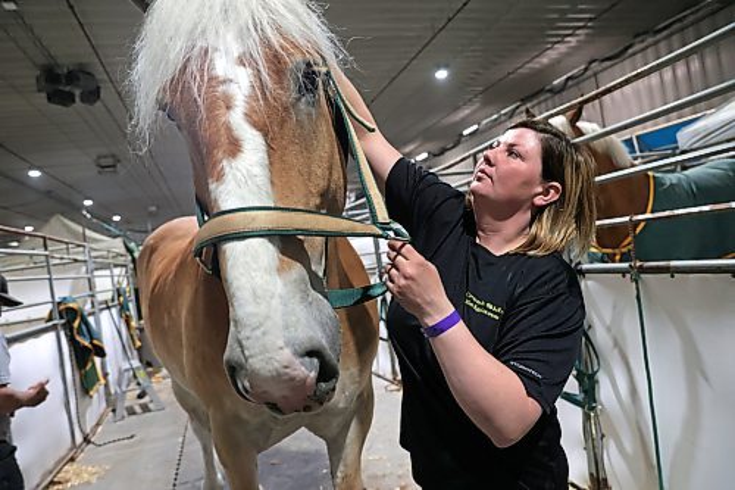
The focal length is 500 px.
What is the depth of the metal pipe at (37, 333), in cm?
332.0
